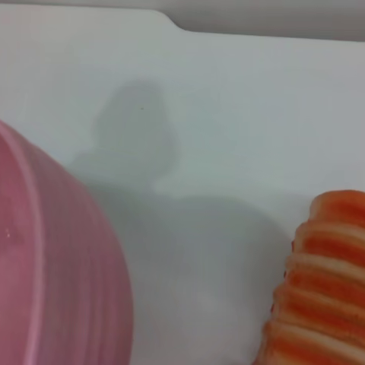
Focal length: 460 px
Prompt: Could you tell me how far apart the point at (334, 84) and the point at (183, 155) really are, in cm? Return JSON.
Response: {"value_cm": 10.2}

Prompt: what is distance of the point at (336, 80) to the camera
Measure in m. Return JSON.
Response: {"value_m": 0.282}

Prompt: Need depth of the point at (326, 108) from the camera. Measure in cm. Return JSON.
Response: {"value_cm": 27.3}

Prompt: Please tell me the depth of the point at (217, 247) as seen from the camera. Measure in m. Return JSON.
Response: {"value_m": 0.250}

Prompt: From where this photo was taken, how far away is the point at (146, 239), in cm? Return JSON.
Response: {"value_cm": 27.0}

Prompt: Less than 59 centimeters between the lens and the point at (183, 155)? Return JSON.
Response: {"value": true}

